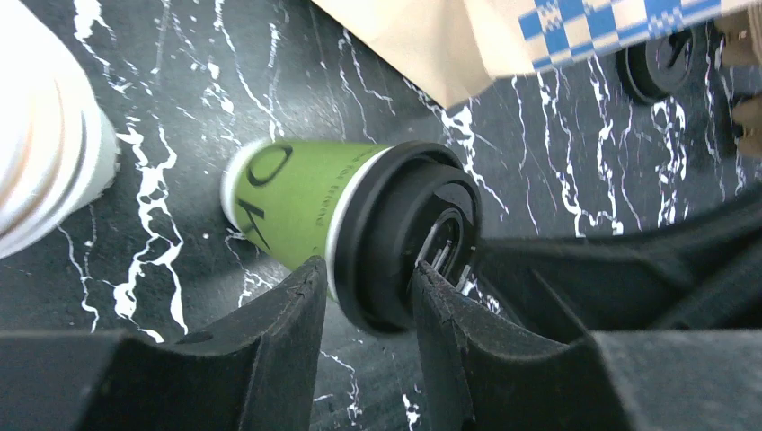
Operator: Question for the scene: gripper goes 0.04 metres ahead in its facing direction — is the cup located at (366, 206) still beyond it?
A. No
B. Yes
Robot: A
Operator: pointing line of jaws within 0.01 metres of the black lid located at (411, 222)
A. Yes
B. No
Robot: B
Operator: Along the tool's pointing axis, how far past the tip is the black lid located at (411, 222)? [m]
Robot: 0.010 metres
